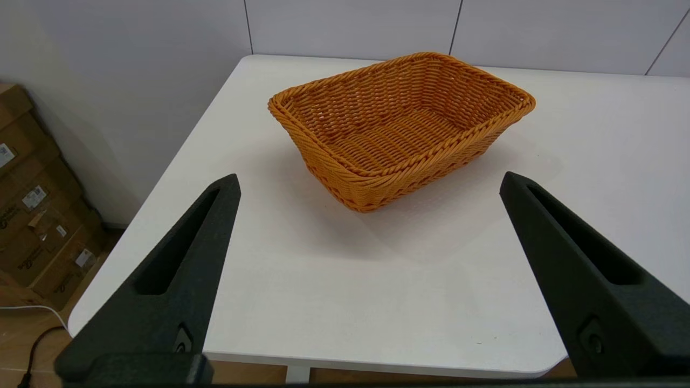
[INFO] the wicker basket at (x=401, y=126) depth (from camera): 528 millimetres
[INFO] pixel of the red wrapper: not in frame
